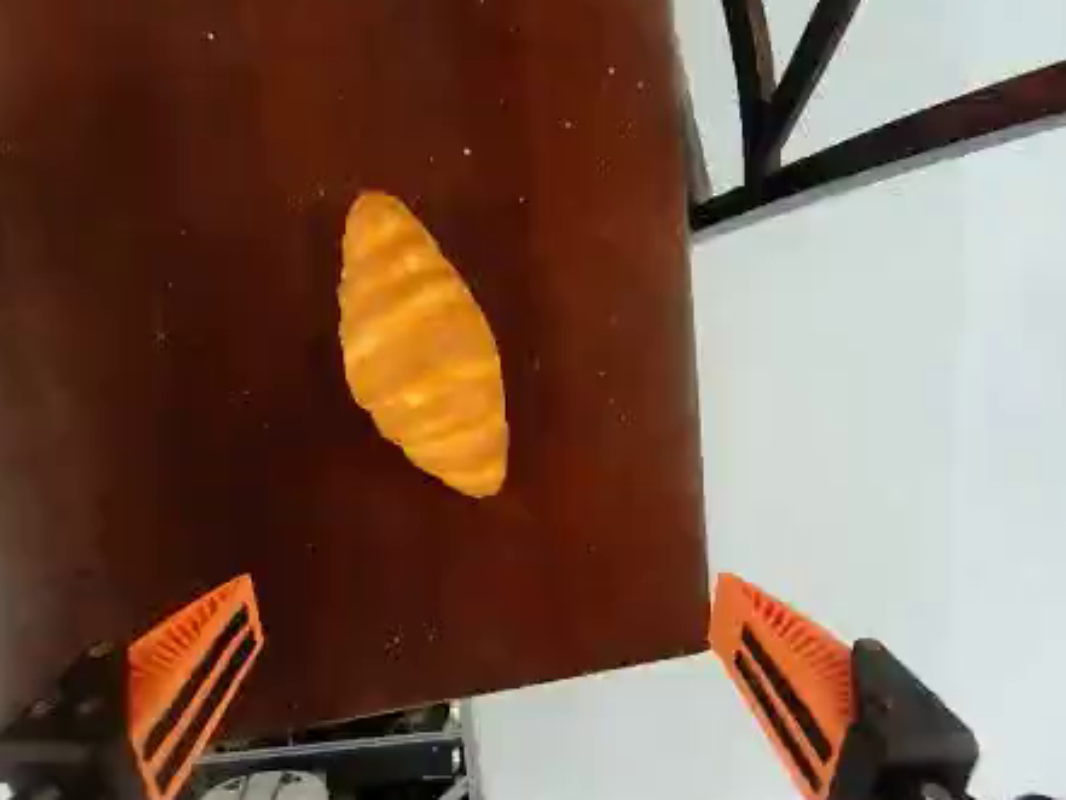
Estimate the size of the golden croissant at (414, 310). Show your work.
Physical span ≈ 12.3 cm
Edge pixels: (398, 199), (438, 476)
Span in pixels = √((438 − 398)² + (476 − 199)²) = 280 px
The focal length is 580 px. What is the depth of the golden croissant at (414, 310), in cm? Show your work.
Distance = focal length × physical span ÷ span in pixels = 580 × 12.3 ÷ 280 = 25.5 cm
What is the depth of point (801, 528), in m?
1.110
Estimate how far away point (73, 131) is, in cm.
24.7
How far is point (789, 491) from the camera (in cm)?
108.6
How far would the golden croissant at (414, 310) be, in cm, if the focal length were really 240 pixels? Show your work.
Distance = focal length × physical span ÷ span in pixels = 240 × 12.3 ÷ 280 = 10.5 cm
